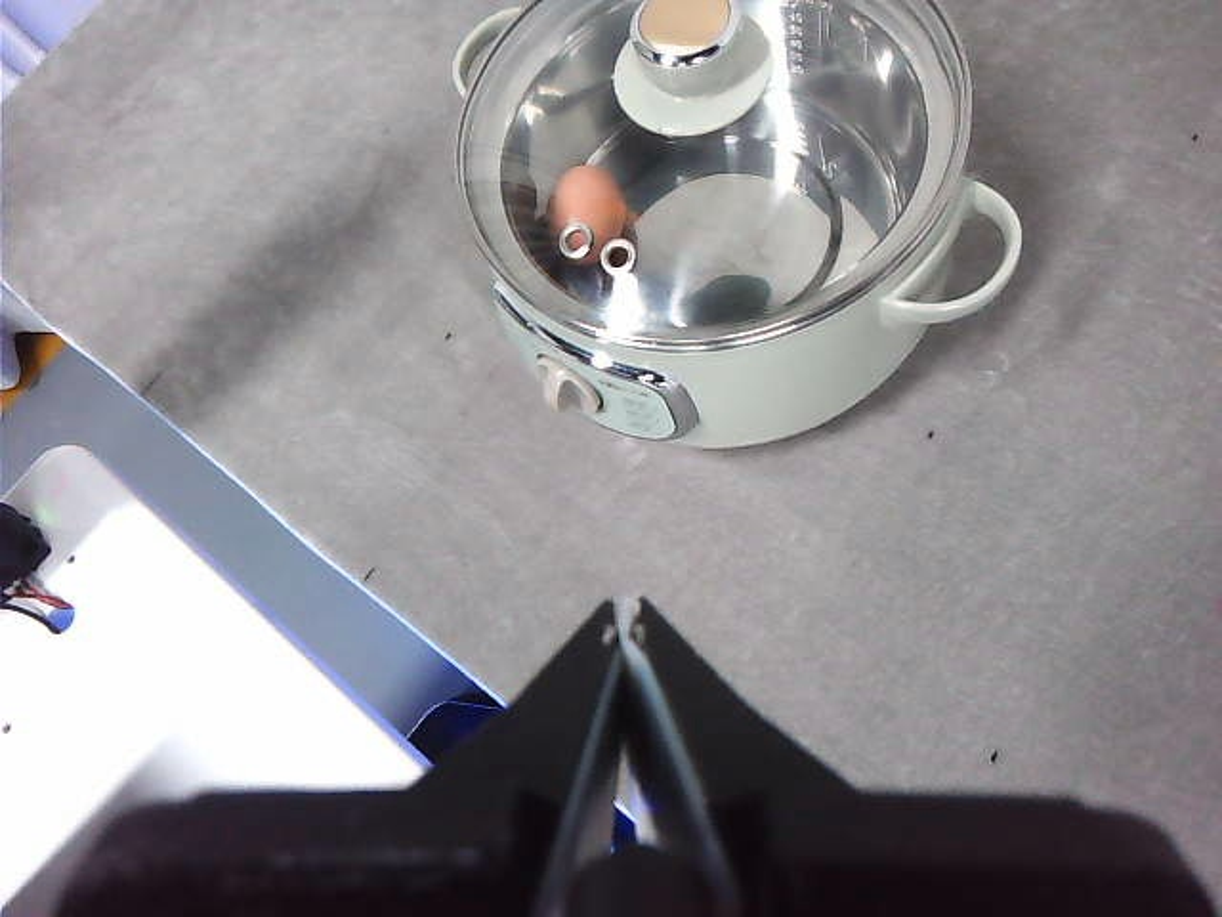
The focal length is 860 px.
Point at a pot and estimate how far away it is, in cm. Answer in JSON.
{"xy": [766, 384], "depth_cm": 39.8}
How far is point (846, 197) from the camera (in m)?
0.491
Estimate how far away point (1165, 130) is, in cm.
50.8
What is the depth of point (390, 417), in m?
0.542
